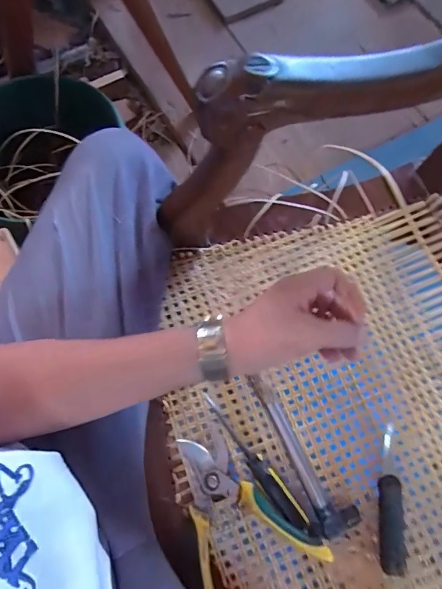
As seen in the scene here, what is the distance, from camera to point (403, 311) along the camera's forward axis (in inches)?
19.84

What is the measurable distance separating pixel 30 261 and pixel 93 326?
0.319 feet

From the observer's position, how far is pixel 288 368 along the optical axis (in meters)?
0.49

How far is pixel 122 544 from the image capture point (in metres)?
0.38

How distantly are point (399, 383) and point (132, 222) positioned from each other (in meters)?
0.37

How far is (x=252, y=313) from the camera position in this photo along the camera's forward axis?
1.188ft

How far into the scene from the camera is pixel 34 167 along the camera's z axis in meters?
0.69

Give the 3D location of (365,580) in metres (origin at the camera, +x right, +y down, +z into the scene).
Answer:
(0.154, 0.303, 0.430)

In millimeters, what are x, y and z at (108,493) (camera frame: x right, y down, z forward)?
(-108, 191, 391)

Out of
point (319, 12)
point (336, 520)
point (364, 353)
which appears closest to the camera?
point (336, 520)

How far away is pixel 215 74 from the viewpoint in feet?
0.95

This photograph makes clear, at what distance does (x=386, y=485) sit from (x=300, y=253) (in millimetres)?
286

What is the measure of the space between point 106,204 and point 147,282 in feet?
0.32

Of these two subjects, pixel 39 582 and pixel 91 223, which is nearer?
pixel 39 582

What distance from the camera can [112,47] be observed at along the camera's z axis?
3.790 ft

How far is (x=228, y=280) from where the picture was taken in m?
0.52

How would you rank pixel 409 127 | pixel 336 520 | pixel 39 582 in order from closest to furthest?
pixel 39 582
pixel 336 520
pixel 409 127

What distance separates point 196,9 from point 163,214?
1.03 m

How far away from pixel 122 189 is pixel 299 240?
238mm

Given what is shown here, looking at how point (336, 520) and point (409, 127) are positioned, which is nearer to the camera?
point (336, 520)

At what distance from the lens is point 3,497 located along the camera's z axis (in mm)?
281

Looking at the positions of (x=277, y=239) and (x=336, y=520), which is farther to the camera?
(x=277, y=239)

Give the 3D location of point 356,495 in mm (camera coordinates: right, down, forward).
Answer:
(152, 225, 452)
